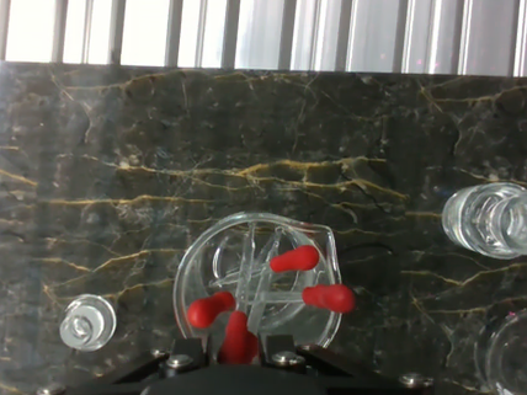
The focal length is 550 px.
i wonder if the loose cap @ <86, 323> is wider than 5cm
(Y/N)
N
Which sits in front relative to the camera, the loose cap @ <86, 323> or the small vial @ <501, 219>?
small vial
